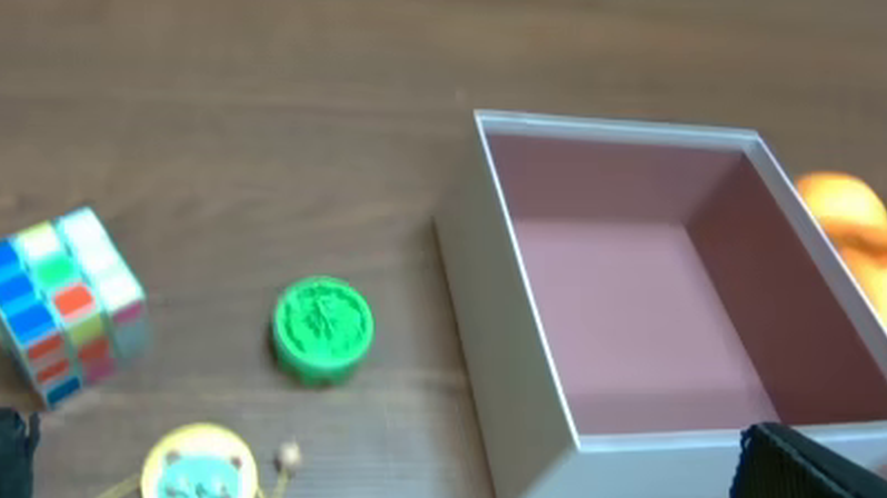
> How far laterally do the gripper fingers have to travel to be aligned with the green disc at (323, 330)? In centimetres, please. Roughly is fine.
left 3
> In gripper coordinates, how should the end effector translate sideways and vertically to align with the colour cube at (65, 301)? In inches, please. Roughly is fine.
left 6, down 4
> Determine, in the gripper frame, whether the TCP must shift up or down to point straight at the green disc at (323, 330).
down
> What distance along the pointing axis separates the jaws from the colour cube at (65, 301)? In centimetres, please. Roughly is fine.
19
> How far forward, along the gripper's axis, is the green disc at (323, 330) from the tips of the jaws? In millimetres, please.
232
